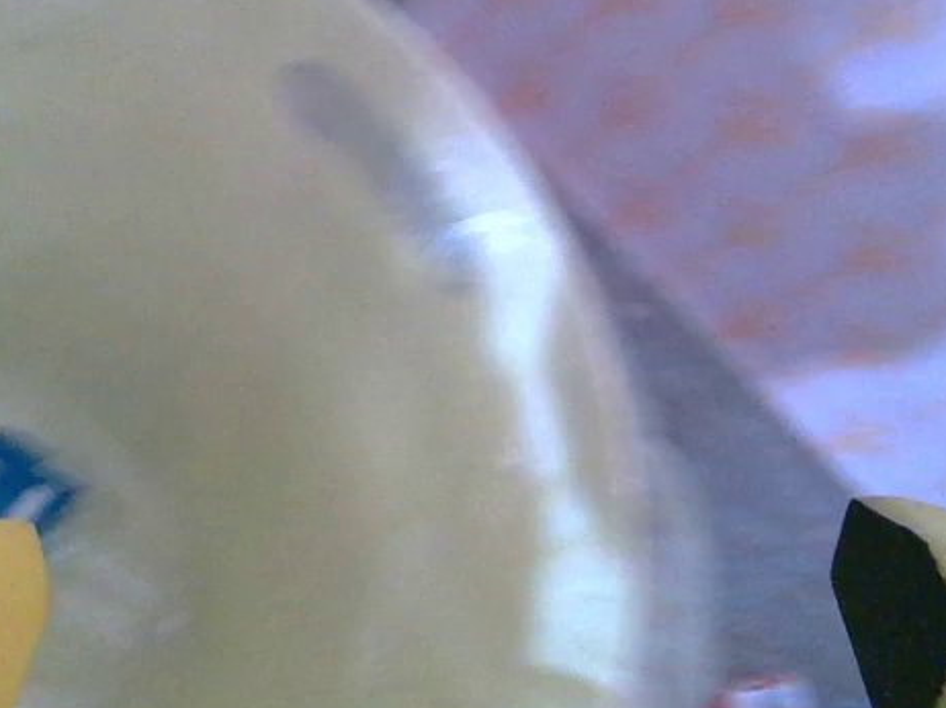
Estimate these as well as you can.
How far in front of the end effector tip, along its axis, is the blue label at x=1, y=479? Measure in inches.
Approx. 7.8 in.
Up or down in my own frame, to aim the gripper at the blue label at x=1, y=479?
Move the gripper down.
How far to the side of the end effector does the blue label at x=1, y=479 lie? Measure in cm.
For the blue label at x=1, y=479: 19.1 cm left.
